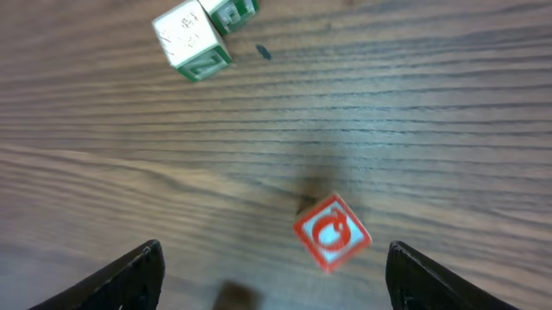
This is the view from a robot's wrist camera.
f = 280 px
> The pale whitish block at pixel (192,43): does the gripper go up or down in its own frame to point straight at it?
up
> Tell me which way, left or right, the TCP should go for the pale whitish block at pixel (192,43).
left
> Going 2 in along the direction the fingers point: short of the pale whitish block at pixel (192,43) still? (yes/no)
yes
